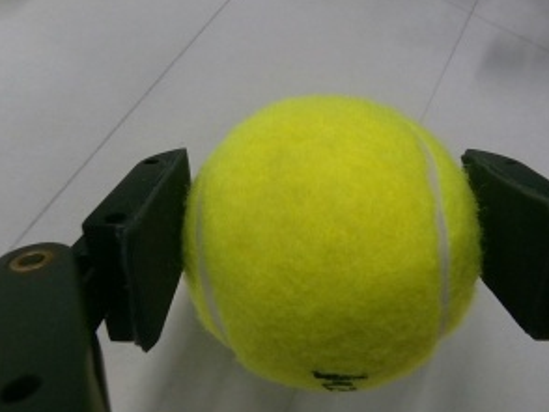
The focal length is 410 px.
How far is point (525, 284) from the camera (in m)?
0.08
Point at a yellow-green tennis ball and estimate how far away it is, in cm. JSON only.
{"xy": [333, 233], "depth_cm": 6.1}
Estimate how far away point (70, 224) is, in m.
0.12
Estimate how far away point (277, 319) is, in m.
0.06
